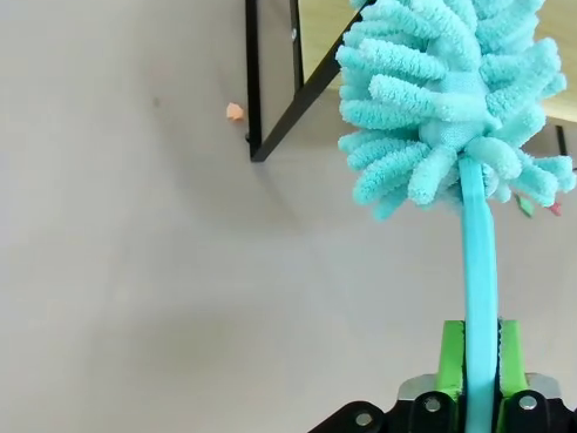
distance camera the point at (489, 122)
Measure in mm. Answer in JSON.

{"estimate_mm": 130}

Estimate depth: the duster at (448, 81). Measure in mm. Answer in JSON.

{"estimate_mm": 128}

